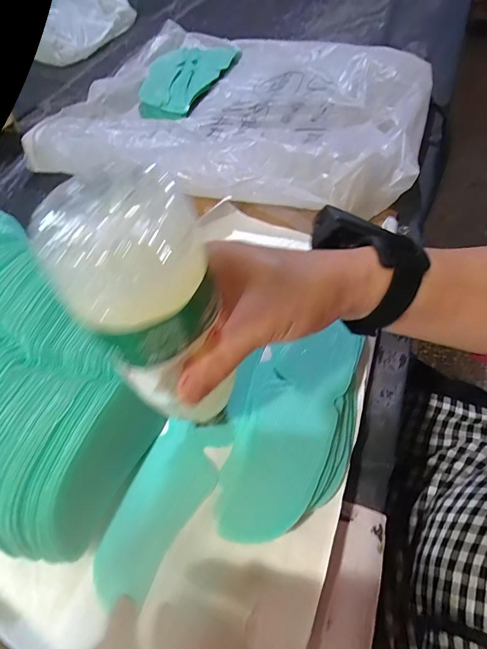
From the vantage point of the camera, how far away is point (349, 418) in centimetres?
31.2

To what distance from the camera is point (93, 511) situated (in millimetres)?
276

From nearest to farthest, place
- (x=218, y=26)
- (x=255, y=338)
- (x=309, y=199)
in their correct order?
(x=255, y=338) < (x=309, y=199) < (x=218, y=26)

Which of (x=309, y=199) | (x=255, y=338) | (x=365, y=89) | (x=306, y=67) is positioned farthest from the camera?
(x=306, y=67)

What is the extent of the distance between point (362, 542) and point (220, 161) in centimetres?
41.6

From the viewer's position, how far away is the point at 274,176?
0.443 meters

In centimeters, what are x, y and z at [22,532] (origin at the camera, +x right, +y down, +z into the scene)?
(-14.9, 14.0, 25.4)

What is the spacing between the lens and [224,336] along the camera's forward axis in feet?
0.689

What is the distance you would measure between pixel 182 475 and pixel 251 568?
85mm

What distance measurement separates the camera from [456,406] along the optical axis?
1.445 feet

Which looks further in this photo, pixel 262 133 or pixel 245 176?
pixel 262 133

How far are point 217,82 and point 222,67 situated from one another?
0.111 ft

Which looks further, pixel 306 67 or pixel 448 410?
pixel 306 67

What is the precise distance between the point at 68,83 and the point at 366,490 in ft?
2.590

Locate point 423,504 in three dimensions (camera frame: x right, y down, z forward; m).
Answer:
(0.181, 0.181, 0.378)

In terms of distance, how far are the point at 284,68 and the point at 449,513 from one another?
0.703 meters

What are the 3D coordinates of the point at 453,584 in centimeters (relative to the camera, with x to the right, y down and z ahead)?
(16.9, 21.0, 30.4)

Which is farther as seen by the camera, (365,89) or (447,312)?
(365,89)

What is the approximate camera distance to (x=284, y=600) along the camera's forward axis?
0.256 metres

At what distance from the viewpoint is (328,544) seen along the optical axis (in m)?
0.275

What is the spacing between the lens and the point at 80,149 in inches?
19.43

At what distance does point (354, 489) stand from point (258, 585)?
0.104m

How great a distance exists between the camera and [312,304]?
0.210m
